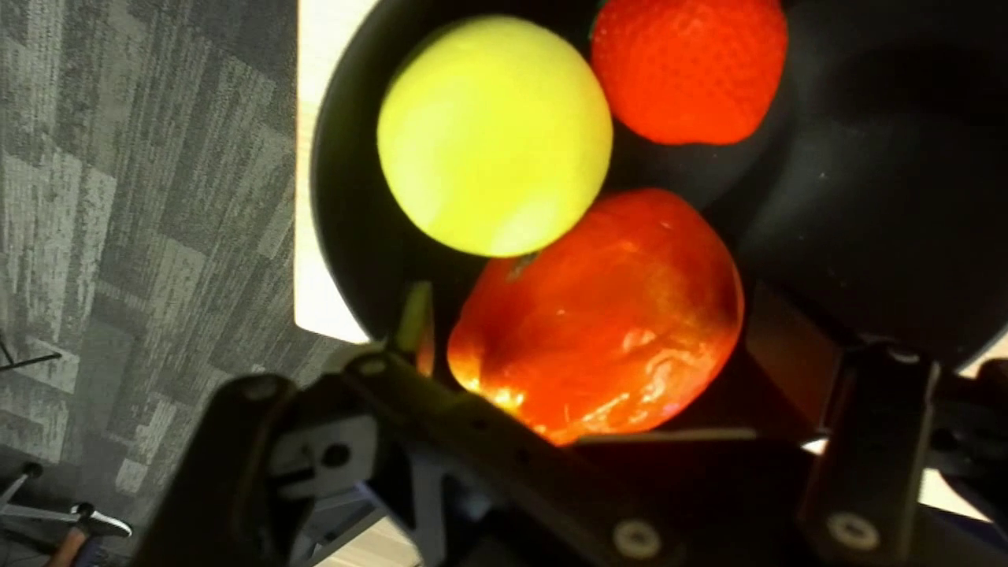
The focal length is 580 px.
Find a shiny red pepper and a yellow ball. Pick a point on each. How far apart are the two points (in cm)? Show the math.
Shiny red pepper: at (606, 323), depth ≈ 14.2 cm
Yellow ball: at (495, 137), depth ≈ 12.7 cm
Difference in the image plane ≈ 5.0 cm
Depth difference = 14.2 - 12.7 = 1.5 cm
Distance = √(difference in the image plane² + depth difference²) = √(5.0² + 1.5²) = 5.2 cm
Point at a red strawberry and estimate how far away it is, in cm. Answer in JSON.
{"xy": [689, 72], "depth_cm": 13.0}
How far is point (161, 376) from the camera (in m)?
1.949
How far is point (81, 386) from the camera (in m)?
2.071
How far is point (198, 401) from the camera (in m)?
2.031
